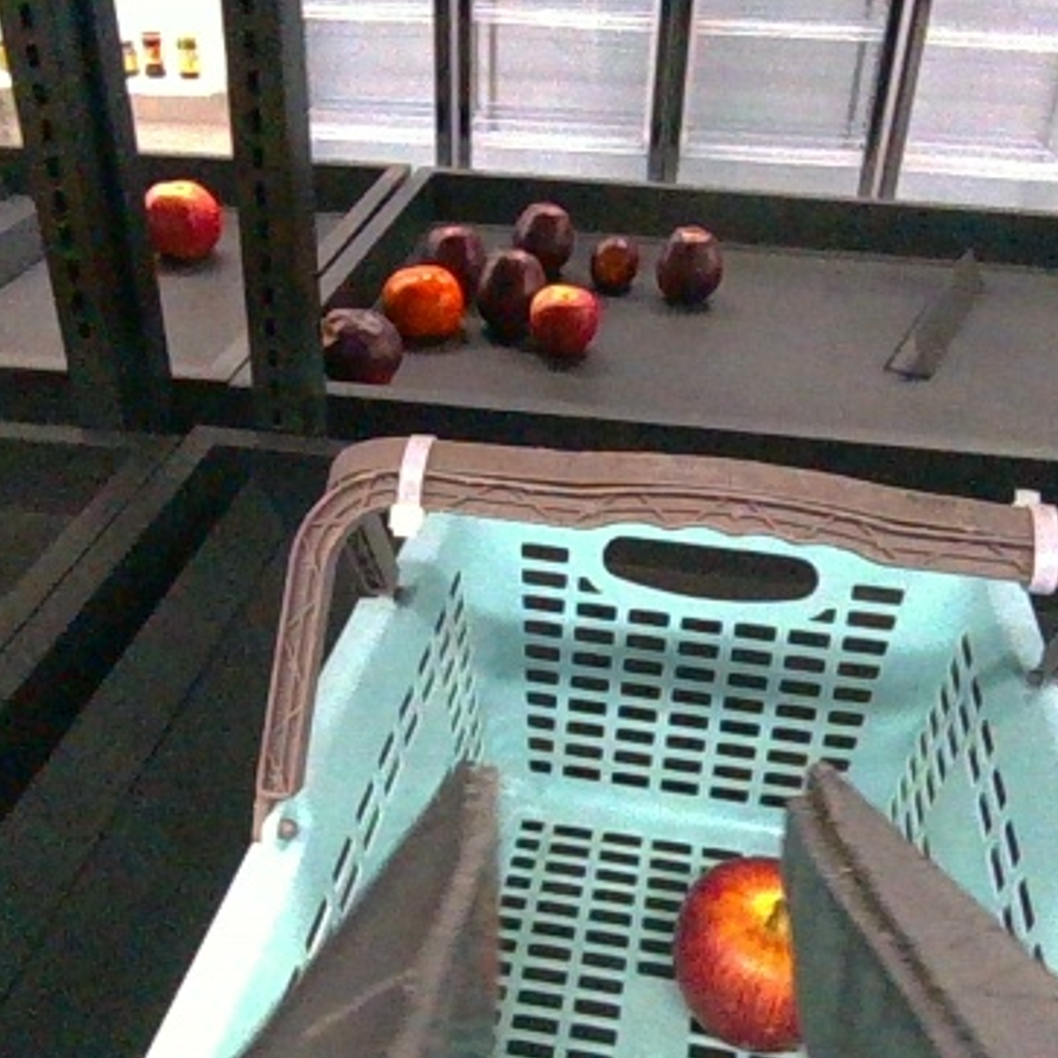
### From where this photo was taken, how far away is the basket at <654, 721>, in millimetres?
634 mm

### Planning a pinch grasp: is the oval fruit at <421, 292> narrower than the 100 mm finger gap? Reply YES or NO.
YES

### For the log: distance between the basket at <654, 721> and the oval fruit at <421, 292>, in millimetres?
722 mm

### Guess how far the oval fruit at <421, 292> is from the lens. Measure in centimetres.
122.9 cm

